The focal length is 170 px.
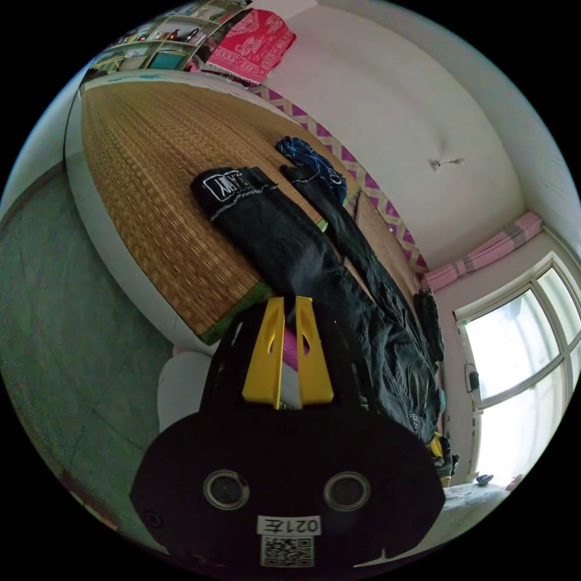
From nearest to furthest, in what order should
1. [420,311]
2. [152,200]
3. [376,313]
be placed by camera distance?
[152,200], [376,313], [420,311]

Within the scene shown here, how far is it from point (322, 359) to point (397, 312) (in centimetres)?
56.8

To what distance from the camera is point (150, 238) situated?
125 mm

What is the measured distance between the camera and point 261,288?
171 millimetres

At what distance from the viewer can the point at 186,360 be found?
325 mm

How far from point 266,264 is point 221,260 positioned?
4.6 centimetres

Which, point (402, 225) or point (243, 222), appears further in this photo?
point (402, 225)

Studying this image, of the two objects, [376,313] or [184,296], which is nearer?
[184,296]

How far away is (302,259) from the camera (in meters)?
0.218

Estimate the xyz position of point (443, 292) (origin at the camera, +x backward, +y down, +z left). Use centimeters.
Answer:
(-165.2, -3.4, -188.7)

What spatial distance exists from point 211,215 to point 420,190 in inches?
92.33

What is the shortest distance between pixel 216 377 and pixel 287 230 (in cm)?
19.5

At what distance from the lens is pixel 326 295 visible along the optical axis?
0.258m

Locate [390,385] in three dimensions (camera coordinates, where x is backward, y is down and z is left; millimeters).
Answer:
(-313, 200, -216)

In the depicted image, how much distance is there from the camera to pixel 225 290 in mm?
150

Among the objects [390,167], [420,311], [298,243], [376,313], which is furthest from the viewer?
[390,167]

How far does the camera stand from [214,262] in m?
0.147

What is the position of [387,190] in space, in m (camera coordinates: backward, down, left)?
(-1.628, -1.232, -1.112)

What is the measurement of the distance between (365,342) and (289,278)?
0.618 feet

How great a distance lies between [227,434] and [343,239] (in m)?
0.440

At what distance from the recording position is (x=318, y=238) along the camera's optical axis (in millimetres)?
268

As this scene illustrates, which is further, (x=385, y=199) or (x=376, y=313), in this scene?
(x=385, y=199)

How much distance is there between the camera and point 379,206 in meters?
1.782
